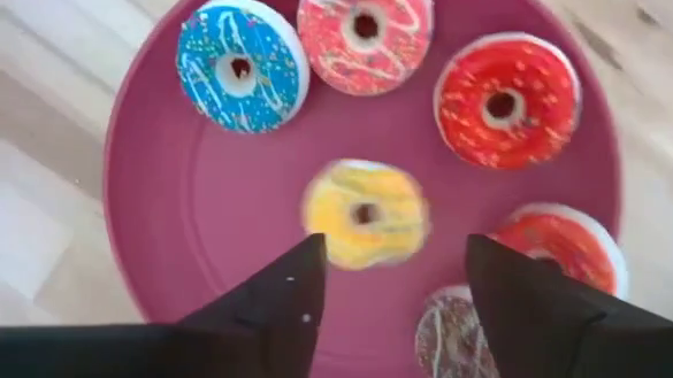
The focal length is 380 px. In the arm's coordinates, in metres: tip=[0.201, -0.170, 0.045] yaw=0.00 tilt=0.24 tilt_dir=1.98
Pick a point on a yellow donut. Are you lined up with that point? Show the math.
Yellow donut: pixel (364, 201)
Spot straight below the gripper: (402, 224)
Offset right in the image: about -0.014 m
Offset up in the image: about 0.009 m
Image right, in the arm's axes = (cos(yaw), sin(yaw)) = (cos(0.00), sin(0.00)) = (1.000, 0.000)
Image up, in the arm's axes = (-sin(yaw), cos(yaw)) = (0.000, 1.000)
Move = offset right * image right + offset up * image up = -0.014 * (1.000, 0.000) + 0.009 * (0.000, 1.000) = (-0.014, 0.009) m
New position = tip + move = (0.201, -0.170) + (-0.014, 0.009) = (0.187, -0.161) m
Distance to move = sqrt((-0.014)^2 + 0.009^2) = 0.017 m
Lined up (within 0.02 m)? 0.017 < 0.02, so yes
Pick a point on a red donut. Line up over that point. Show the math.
Red donut: pixel (507, 90)
Spot straight below the gripper: (402, 224)
Offset right in the image: about 0.035 m
Offset up in the image: about 0.049 m
Image right, in the arm's axes = (cos(yaw), sin(yaw)) = (cos(0.00), sin(0.00)) = (1.000, 0.000)
Image up, in the arm's axes = (-sin(yaw), cos(yaw)) = (0.000, 1.000)
Move = offset right * image right + offset up * image up = 0.035 * (1.000, 0.000) + 0.049 * (0.000, 1.000) = (0.035, 0.049) m
New position = tip + move = (0.201, -0.170) + (0.035, 0.049) = (0.236, -0.121) m
Distance to move = sqrt(0.035^2 + 0.049^2) = 0.060 m
Lined up already (within 0.02 m)? 0.060 >= 0.02, so no
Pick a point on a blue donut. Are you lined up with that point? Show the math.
Blue donut: pixel (242, 59)
Spot straight below the gripper: (402, 224)
Offset right in the image: about -0.057 m
Offset up in the image: about 0.060 m
Image right, in the arm's axes = (cos(yaw), sin(yaw)) = (cos(0.00), sin(0.00)) = (1.000, 0.000)
Image up, in the arm's axes = (-sin(yaw), cos(yaw)) = (0.000, 1.000)
Move = offset right * image right + offset up * image up = -0.057 * (1.000, 0.000) + 0.060 * (0.000, 1.000) = (-0.057, 0.060) m
New position = tip + move = (0.201, -0.170) + (-0.057, 0.060) = (0.144, -0.110) m
Distance to move = sqrt((-0.057)^2 + 0.060^2) = 0.083 m
Lined up (within 0.02 m)? 0.083 >= 0.02, so no
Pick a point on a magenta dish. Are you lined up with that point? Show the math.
Magenta dish: pixel (205, 184)
Spot straight below the gripper: (402, 224)
Offset right in the image: about -0.086 m
Offset up in the image: about 0.012 m
Image right, in the arm's axes = (cos(yaw), sin(yaw)) = (cos(0.00), sin(0.00)) = (1.000, 0.000)
Image up, in the arm's axes = (-sin(yaw), cos(yaw)) = (0.000, 1.000)
Move = offset right * image right + offset up * image up = -0.086 * (1.000, 0.000) + 0.012 * (0.000, 1.000) = (-0.086, 0.012) m
New position = tip + move = (0.201, -0.170) + (-0.086, 0.012) = (0.115, -0.158) m
Distance to move = sqrt((-0.086)^2 + 0.012^2) = 0.087 m
Lined up (within 0.02 m)? 0.087 >= 0.02, so no
